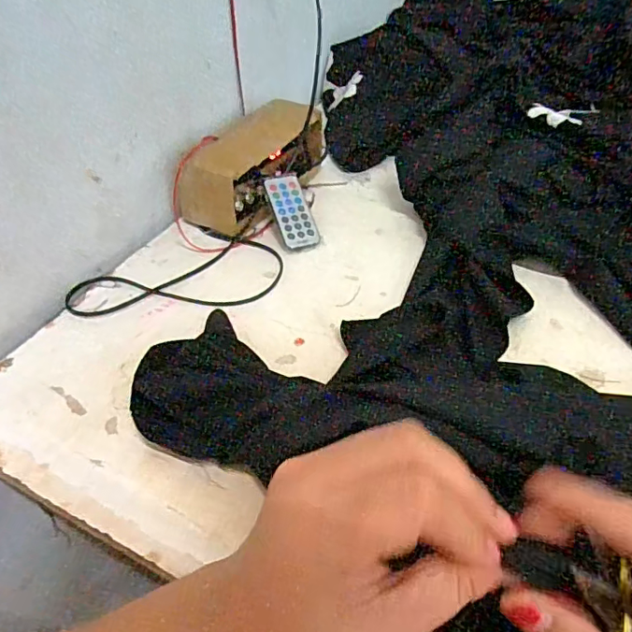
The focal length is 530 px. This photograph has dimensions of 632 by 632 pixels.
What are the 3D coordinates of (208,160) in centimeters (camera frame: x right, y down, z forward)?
(-10.8, -15.6, 52.9)

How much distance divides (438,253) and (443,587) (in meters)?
0.394

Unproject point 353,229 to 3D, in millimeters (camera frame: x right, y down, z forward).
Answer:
(41, -94, 572)

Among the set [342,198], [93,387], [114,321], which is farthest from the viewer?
[342,198]

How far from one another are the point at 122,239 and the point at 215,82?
8.08 inches

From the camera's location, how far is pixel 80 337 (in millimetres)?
460

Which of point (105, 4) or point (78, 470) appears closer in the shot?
point (78, 470)

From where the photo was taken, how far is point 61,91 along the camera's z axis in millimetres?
431

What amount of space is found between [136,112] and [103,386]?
0.258 meters

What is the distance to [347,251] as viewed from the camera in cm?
54.6

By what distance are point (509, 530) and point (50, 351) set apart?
0.399 meters

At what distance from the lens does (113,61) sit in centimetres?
46.1

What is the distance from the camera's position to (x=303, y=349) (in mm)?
460

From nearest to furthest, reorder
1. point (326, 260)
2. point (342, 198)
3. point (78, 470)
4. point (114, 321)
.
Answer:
point (78, 470) < point (114, 321) < point (326, 260) < point (342, 198)

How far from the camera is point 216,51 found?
0.568 meters

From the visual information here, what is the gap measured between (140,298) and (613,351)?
16.76 inches

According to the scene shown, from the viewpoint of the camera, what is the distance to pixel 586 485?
185 millimetres

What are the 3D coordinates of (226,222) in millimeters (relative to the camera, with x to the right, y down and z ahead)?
(-91, -96, 540)

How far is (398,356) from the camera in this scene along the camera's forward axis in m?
0.424

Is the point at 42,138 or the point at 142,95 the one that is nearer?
the point at 42,138

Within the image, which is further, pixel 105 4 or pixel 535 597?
pixel 105 4

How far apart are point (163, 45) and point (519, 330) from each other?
16.77 inches

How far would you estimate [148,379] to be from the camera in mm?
395
